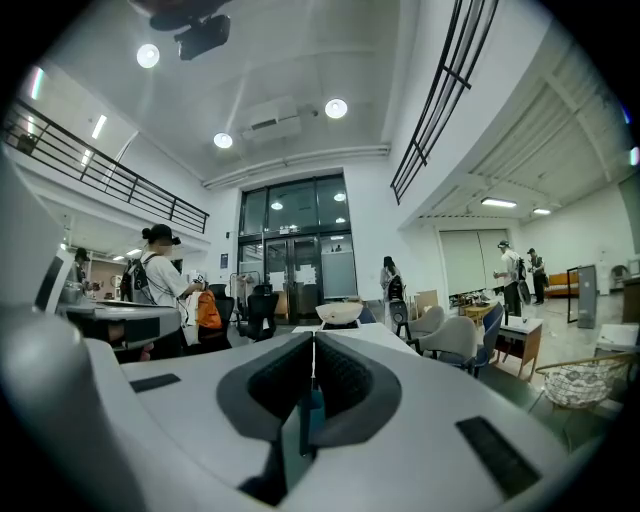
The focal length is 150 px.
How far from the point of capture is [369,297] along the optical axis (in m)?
3.37

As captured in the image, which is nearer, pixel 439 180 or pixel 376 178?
pixel 439 180

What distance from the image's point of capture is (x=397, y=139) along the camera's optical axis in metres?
2.89

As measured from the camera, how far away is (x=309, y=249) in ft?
13.47

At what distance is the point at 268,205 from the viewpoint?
4638 mm

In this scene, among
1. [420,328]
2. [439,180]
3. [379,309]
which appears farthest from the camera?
[379,309]

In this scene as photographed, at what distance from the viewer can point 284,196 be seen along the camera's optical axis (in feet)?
15.09

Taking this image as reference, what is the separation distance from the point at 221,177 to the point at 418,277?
6.46 meters

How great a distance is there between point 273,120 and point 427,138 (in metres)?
3.09

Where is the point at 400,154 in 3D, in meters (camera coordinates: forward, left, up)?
(2.942, -2.022, 2.520)

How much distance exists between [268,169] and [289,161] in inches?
29.08

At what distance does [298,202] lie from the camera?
446.9 centimetres

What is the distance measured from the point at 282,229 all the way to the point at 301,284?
5.428 ft

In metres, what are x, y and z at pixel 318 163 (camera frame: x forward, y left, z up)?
(4.191, -0.058, 2.934)

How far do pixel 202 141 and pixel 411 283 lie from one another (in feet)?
22.97

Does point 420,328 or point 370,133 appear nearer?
point 420,328

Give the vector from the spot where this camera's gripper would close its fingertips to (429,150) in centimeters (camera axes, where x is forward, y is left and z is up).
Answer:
(175.6, -190.5, 187.8)

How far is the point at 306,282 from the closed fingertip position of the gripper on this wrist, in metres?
3.90

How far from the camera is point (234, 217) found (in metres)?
4.31

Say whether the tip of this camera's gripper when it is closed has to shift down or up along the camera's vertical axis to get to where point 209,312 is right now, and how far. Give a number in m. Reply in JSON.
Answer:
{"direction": "down", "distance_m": 0.469}

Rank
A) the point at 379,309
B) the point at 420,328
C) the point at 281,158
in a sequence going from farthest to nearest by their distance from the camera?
1. the point at 281,158
2. the point at 379,309
3. the point at 420,328

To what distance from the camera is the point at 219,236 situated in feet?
14.02

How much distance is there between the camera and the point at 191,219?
3786mm

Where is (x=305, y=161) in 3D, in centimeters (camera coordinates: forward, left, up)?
(401.4, 32.9, 288.7)

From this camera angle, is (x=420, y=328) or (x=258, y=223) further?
(x=258, y=223)

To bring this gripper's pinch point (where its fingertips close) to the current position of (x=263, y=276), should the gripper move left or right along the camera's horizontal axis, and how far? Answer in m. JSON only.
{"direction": "left", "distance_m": 1.497}

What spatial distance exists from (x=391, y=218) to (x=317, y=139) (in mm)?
3185
